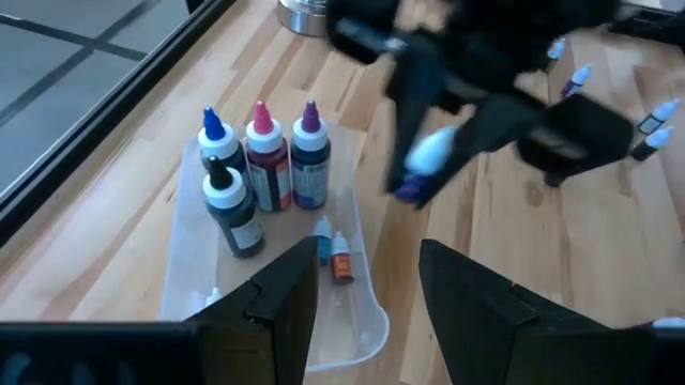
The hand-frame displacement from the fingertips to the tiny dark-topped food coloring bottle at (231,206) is 9.2 centimeters left, 3.7 centimeters down and 13.6 centimeters forward.
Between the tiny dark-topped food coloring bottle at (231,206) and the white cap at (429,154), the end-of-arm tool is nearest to the white cap.
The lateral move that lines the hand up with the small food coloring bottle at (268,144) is 7.1 centimeters left.
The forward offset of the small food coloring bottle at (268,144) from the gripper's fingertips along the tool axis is 17.5 centimeters.
